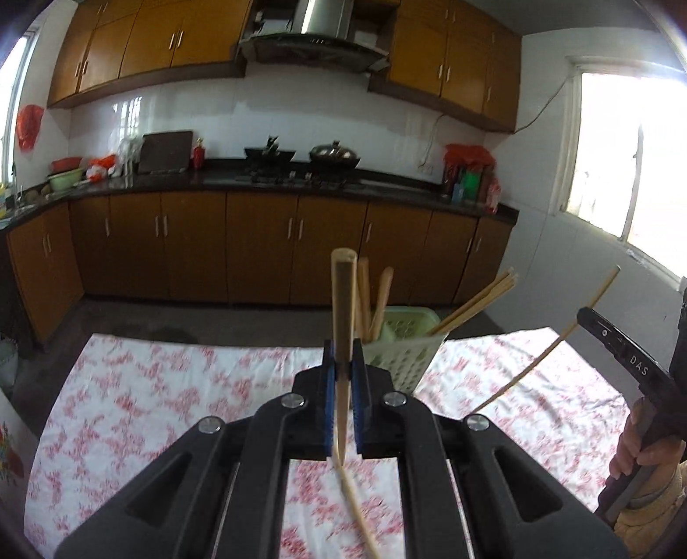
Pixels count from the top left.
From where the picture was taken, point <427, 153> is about 189.7 centimetres away.
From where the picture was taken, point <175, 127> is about 139.8 centimetres away.
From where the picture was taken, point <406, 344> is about 31.8 centimetres away.
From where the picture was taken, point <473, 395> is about 41.6 centimetres away.
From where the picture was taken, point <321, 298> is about 164.1 centimetres away.
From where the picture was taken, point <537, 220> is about 147.2 centimetres away.
